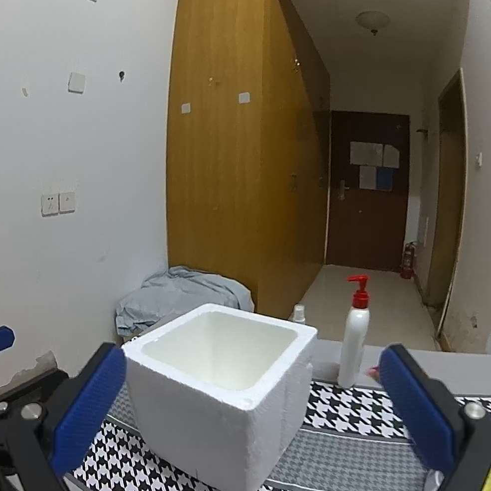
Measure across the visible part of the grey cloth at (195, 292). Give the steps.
Physical size: about 66.4 cm
Endpoints: (116, 308), (241, 283)
Apparent size = sqrt((241 - 116)^2 + (308 - 283)^2) = 127 px
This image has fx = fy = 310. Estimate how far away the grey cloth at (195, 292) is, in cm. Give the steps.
Depth = focal length * physical size / apparent size = 310 * 66.4 / 127 = 162.1 cm
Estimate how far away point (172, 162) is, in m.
1.693
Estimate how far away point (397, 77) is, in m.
3.132
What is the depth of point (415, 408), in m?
0.078
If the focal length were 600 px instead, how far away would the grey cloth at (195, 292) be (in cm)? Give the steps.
Depth = focal length * physical size / apparent size = 600 * 66.4 / 127 = 313.7 cm
